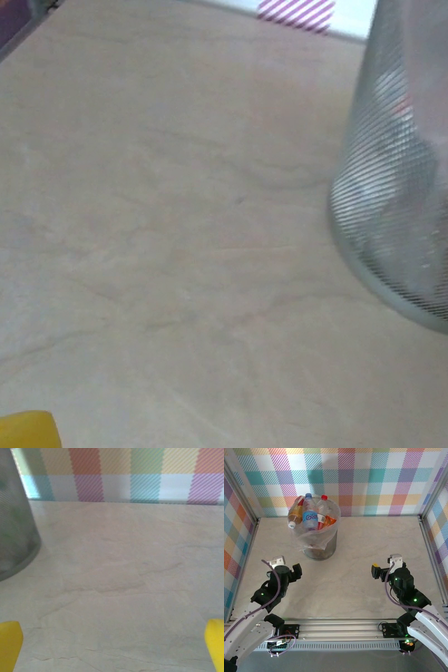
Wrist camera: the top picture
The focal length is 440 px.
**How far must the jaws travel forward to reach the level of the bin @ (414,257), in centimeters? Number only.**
17.9

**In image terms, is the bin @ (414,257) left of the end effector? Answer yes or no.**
No

